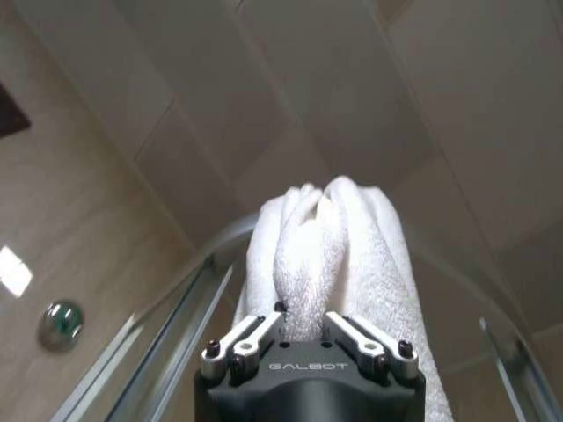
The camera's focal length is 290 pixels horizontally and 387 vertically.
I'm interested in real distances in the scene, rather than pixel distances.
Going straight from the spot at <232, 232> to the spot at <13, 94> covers 81.6 cm.
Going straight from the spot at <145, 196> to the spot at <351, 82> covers 79.2 cm.
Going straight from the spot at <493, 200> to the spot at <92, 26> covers 129.3 cm.
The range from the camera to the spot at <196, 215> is 107.8 cm.
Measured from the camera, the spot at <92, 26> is 92.8 cm away.
